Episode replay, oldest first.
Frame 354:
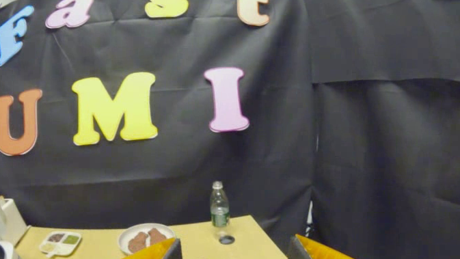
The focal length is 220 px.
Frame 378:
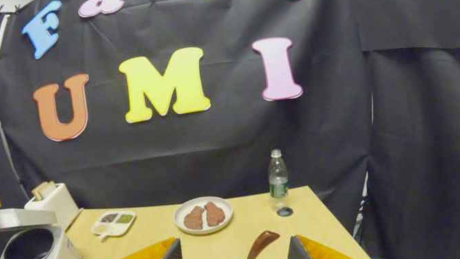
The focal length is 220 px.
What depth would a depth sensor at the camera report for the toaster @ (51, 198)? The distance from the camera to the toaster @ (51, 198) is 0.569 metres.
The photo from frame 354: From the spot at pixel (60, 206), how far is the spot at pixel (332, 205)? The estimated distance from the spot at pixel (332, 205) to the spot at pixel (60, 206) is 1.251 metres.
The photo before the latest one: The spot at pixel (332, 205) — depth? The spot at pixel (332, 205) appears at a camera distance of 0.906 metres.
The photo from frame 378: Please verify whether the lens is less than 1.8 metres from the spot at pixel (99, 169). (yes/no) yes
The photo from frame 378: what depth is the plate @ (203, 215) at The depth of the plate @ (203, 215) is 0.677 metres.
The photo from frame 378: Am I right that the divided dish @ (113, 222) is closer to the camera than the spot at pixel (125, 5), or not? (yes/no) yes
